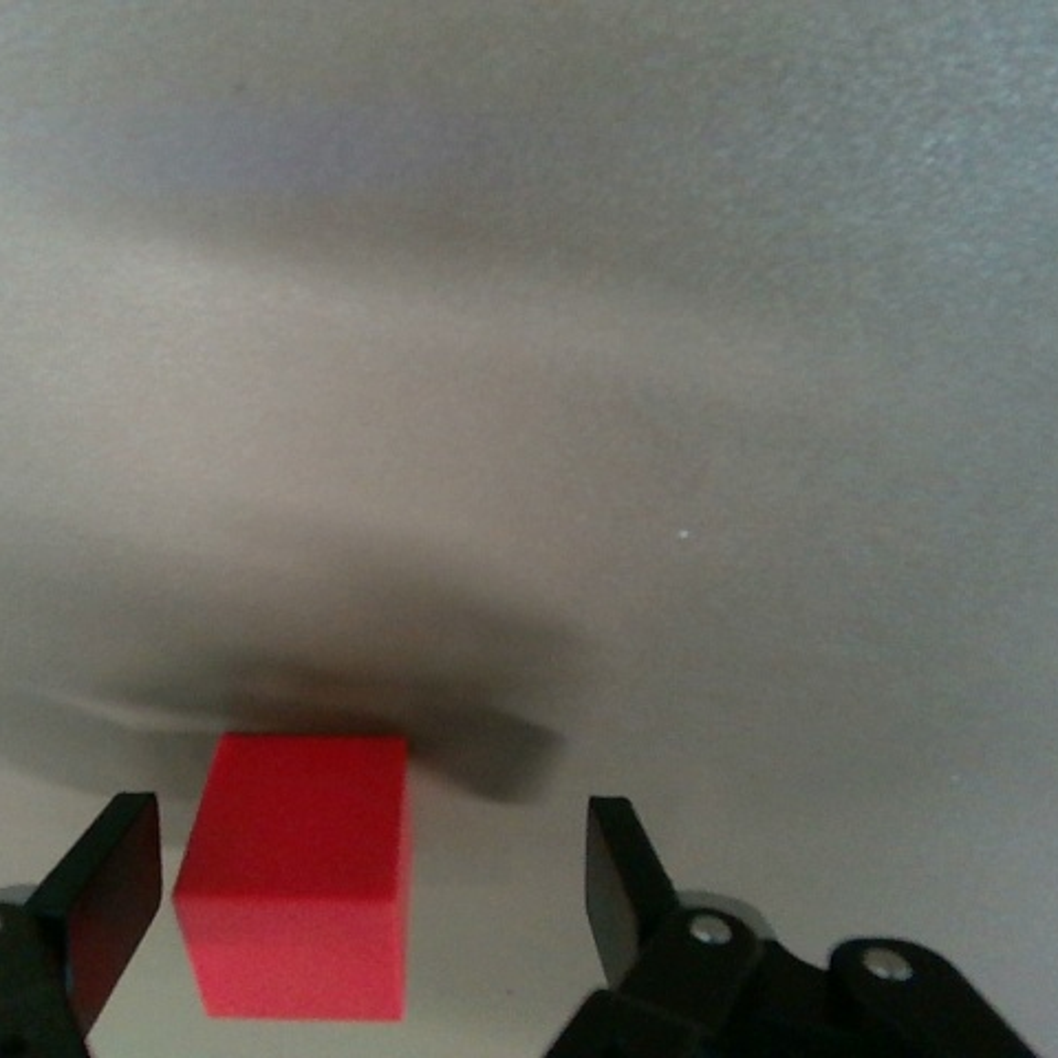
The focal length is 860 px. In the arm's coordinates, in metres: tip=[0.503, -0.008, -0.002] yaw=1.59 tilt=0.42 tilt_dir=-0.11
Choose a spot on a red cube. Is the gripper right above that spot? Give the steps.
Red cube: pixel (294, 876)
Going straight down, the gripper lands at: (372, 861)
Error right in the picture ≈ -0.008 m
Error up in the picture ≈ 0.025 m
Picture right, in the arm's axes = (cos(yaw), sin(yaw)) = (cos(1.59), sin(1.59)) = (-0.019, 1.000)
Picture up, in the arm's axes = (-sin(yaw), cos(yaw)) = (-1.000, -0.019)
Move = error right * picture right + error up * picture up = -0.008 * (-0.019, 1.000) + 0.025 * (-1.000, -0.019) = (-0.025, -0.008) m
Target = tip + move = (0.503, -0.008) + (-0.025, -0.008) = (0.478, -0.016) m
Distance to move = sqrt((-0.025)^2 + (-0.008)^2) = 0.026 m
Lined up (within 0.02 m)? 0.026 >= 0.02, so no
